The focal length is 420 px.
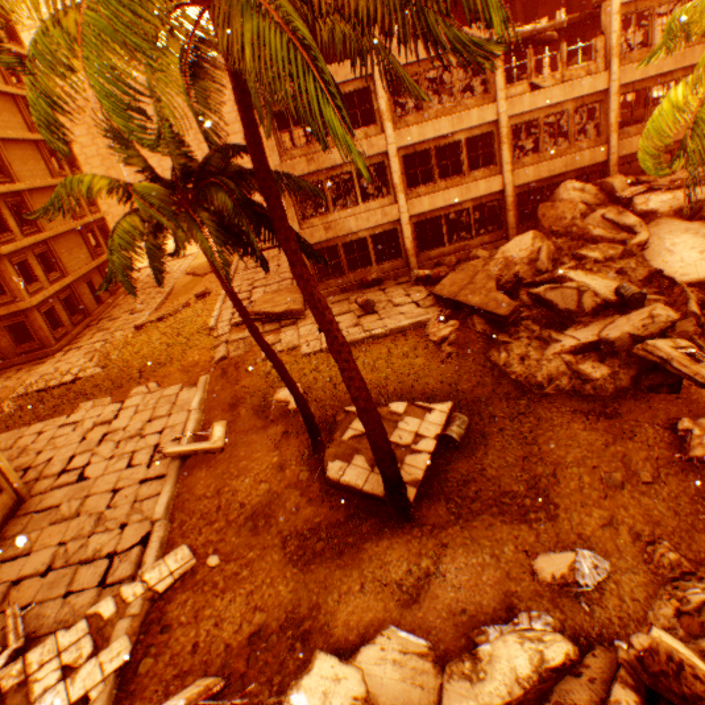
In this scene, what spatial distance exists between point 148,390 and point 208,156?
497 inches

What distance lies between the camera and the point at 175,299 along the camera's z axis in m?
29.4

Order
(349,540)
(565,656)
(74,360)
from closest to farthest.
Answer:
(565,656), (349,540), (74,360)

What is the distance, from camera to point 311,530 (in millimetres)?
9430

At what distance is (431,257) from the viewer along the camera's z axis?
2053cm

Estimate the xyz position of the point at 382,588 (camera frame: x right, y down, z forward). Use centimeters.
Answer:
(52, 423, 798)

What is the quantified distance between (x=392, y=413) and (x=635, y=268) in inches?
396

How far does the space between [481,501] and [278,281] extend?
18688 millimetres

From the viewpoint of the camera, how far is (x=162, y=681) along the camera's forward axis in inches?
303

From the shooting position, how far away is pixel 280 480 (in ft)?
36.1

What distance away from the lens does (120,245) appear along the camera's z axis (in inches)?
272

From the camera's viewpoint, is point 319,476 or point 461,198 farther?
point 461,198

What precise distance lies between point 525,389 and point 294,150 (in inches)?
523

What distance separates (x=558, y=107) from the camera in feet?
60.4

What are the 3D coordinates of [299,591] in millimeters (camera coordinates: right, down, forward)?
(-1029, 4478, 8255)

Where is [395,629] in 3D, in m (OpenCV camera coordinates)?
(0.68, 4.50, 7.28)

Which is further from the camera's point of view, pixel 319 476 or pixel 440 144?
pixel 440 144

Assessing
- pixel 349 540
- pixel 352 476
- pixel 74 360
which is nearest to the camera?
pixel 349 540

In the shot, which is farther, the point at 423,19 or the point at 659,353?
the point at 659,353

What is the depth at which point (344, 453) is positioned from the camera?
10.7 metres

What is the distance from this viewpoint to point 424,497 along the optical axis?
31.8ft

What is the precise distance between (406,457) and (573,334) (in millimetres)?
6644

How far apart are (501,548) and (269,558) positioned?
4681mm
